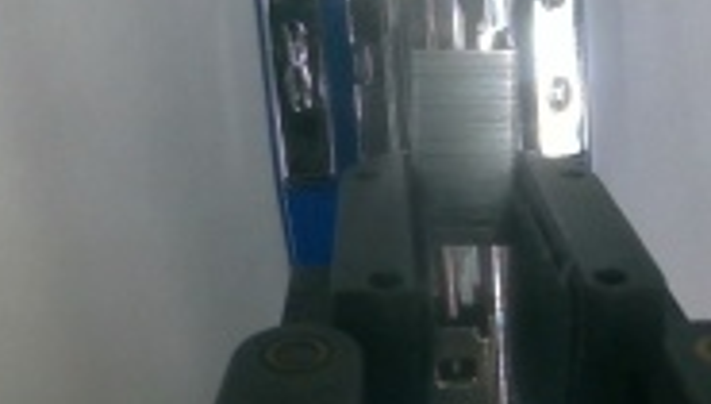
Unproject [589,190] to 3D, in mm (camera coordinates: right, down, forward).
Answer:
(25, -1, 88)

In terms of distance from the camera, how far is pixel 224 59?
0.510 feet

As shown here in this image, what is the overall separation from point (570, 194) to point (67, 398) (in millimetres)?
122

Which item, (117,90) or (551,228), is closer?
(551,228)

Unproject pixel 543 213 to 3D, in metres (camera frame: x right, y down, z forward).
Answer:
(0.019, 0.001, 0.086)

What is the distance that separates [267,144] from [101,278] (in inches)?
1.66

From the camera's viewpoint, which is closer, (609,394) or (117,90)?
(609,394)

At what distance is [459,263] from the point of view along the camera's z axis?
0.356ft

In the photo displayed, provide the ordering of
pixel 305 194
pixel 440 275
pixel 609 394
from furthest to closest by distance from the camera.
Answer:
pixel 305 194
pixel 440 275
pixel 609 394

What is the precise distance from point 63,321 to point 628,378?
0.124 m

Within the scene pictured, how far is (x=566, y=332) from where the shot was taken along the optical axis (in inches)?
2.95

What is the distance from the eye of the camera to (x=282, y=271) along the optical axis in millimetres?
164

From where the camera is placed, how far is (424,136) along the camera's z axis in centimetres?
9.5

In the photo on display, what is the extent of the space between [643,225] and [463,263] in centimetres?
6.7

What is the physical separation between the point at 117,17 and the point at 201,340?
0.210 feet

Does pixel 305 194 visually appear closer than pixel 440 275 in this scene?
No

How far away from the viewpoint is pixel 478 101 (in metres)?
0.093

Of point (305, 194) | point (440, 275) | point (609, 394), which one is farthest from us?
point (305, 194)

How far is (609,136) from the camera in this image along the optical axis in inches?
6.17

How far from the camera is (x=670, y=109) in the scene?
0.155 meters

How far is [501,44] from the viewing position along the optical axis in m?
0.135

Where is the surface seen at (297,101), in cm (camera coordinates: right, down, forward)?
(-0.9, -1.7, 14.1)

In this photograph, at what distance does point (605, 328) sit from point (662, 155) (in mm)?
94
